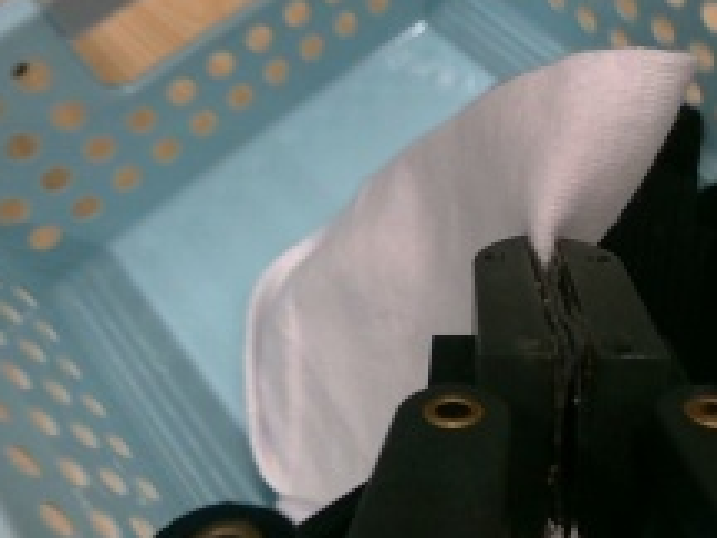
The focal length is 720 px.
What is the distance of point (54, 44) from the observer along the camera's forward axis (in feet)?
0.66

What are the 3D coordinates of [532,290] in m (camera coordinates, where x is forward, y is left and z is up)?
(0.092, -0.023, -0.003)

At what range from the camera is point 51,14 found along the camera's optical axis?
0.650ft

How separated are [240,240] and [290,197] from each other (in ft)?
0.07

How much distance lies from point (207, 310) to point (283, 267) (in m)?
0.03

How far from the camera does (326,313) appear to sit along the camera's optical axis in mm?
196

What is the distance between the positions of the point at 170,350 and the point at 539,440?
17.4 cm

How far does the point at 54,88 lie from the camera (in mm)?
210

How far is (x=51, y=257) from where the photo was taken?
24.5 centimetres

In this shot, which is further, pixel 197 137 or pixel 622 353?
pixel 197 137

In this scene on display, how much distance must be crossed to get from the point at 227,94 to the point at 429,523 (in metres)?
0.21

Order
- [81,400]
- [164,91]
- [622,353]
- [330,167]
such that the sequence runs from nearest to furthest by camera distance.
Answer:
1. [622,353]
2. [81,400]
3. [164,91]
4. [330,167]

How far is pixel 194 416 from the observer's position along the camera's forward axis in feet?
0.74

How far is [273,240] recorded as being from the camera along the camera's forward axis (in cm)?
24.5

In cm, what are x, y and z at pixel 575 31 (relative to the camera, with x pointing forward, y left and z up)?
(24.1, -7.6, 8.3)

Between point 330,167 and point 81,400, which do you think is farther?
point 330,167

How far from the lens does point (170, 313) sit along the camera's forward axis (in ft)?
0.79

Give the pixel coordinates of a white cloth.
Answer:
[439, 254]
